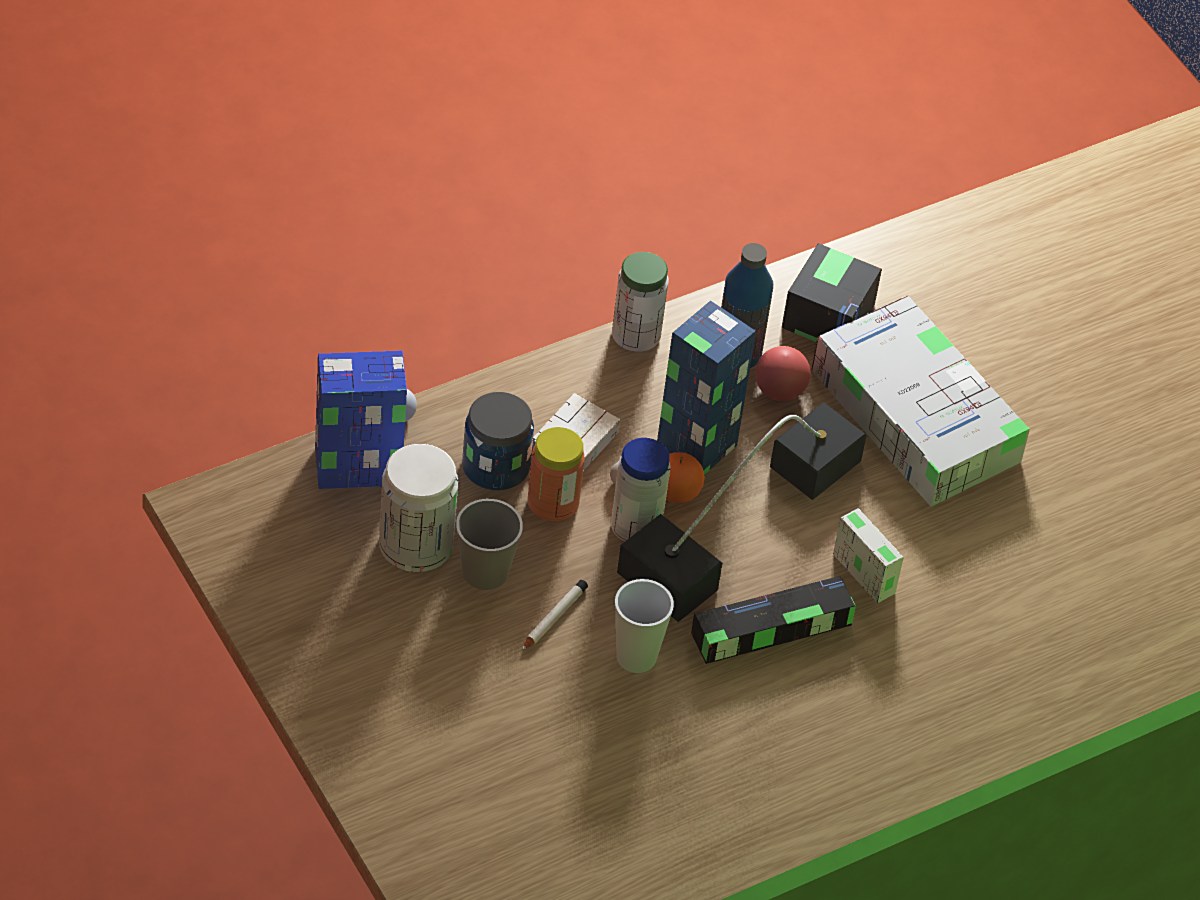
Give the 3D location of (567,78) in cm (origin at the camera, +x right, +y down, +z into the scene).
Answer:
(-5.0, -57.5, 577.0)

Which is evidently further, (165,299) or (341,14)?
(341,14)

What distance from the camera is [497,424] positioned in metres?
4.35

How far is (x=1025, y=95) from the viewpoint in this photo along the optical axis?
229.30 inches

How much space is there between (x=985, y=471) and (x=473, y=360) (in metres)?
1.14

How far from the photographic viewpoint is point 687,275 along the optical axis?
552.8 cm

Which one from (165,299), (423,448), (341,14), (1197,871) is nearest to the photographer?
(1197,871)

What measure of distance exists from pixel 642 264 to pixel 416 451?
1.361ft

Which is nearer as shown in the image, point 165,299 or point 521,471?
point 521,471

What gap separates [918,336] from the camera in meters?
4.53

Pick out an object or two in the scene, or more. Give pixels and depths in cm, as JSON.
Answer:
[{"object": "jar", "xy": [640, 486], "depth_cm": 428.3}, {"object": "ball", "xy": [782, 373], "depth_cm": 448.1}]

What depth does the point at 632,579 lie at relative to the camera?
4325 millimetres

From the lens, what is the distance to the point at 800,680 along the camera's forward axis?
13.996 ft

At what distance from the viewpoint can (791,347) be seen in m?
4.51

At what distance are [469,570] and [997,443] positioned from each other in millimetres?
655

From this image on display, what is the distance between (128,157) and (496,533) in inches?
59.09

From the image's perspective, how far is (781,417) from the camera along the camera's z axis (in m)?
4.51

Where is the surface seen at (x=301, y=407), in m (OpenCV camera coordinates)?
(-0.425, -0.060, 5.308)
